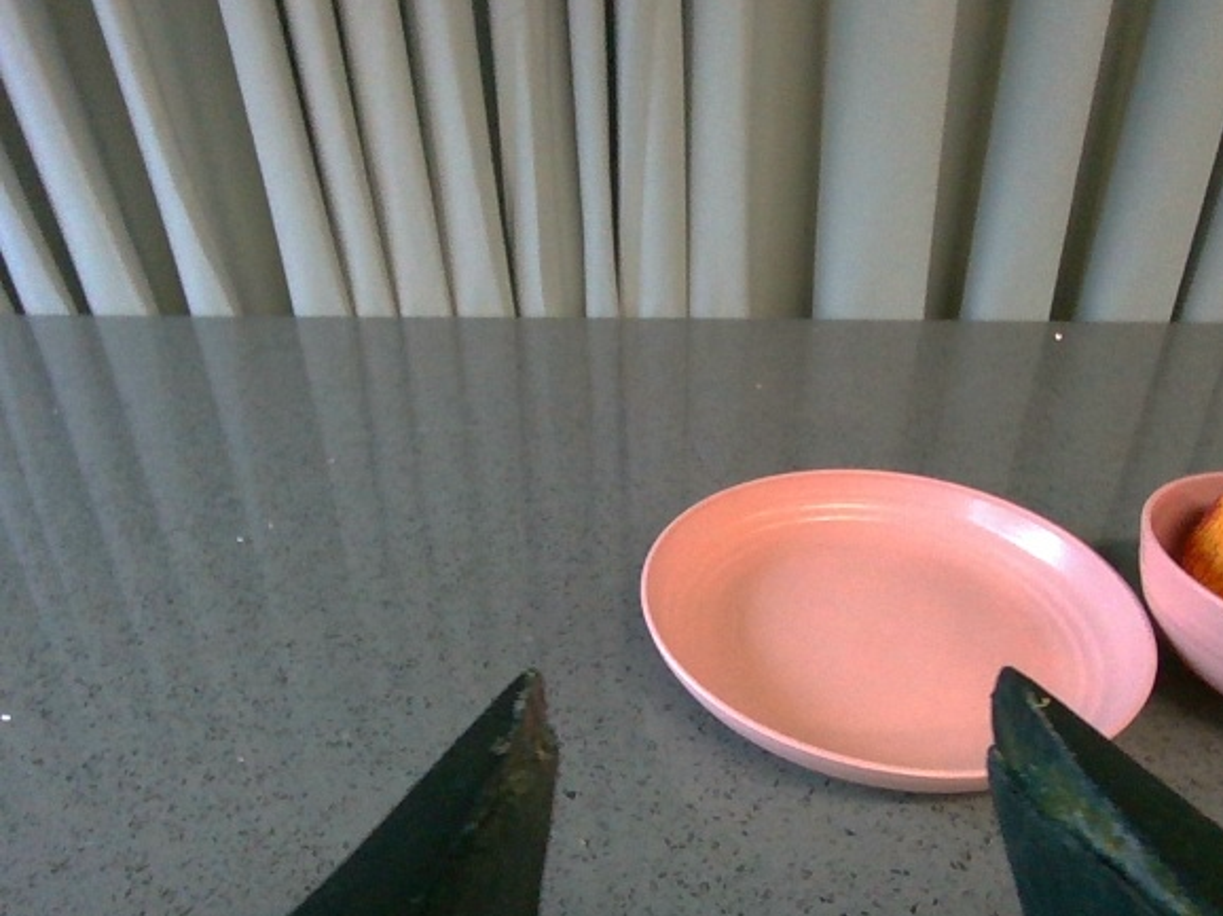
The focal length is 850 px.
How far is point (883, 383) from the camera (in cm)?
60.1
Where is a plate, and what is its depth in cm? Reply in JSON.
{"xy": [843, 612], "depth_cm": 35.5}
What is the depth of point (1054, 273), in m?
0.701
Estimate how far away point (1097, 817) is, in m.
0.075
